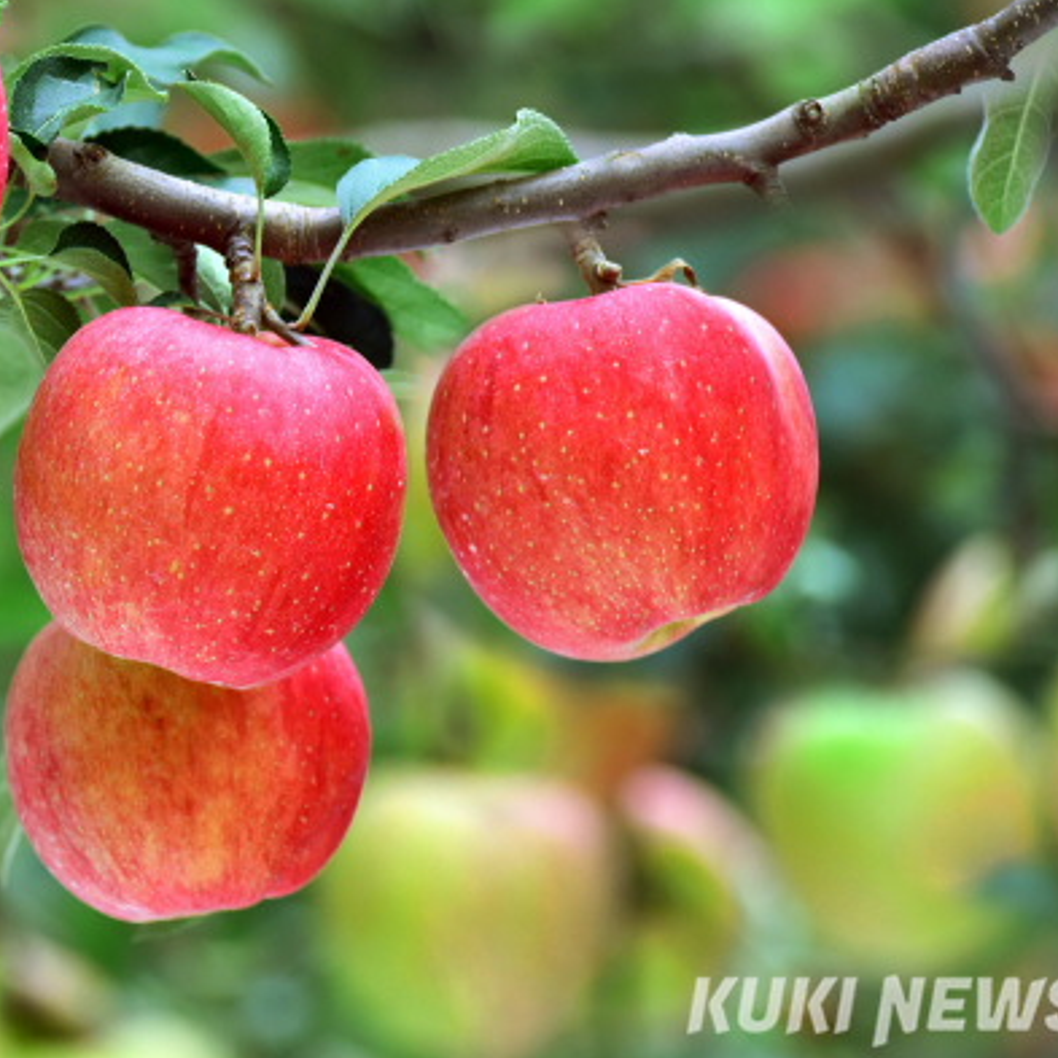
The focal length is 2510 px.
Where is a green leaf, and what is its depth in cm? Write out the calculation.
Pixel: (453, 162)
Edge pixels: (337, 200), (563, 135)
Size in pixels = sqrt((563 - 337)^2 + (200 - 135)^2) = 235 px
True size: about 5.2 cm
Distance = focal length * true size / size in pixels = 2510 * 5.2 / 235 = 55.5 cm
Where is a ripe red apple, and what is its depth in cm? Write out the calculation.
Pixel: (208, 494)
Edge pixels: (20, 448), (397, 539)
Size in pixels = sqrt((397 - 20)^2 + (539 - 448)^2) = 388 px
True size: about 8.4 cm
Distance = focal length * true size / size in pixels = 2510 * 8.4 / 388 = 54.3 cm
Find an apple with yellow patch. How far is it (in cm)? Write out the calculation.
Pixel: (623, 467)
Edge pixels: (437, 515), (811, 415)
Size in pixels = sqrt((811 - 437)^2 + (515 - 415)^2) = 387 px
True size: about 8.7 cm
Distance = focal length * true size / size in pixels = 2510 * 8.7 / 387 = 56.4 cm
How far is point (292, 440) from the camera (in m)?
0.537
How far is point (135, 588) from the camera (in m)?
0.544
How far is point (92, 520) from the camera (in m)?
0.541
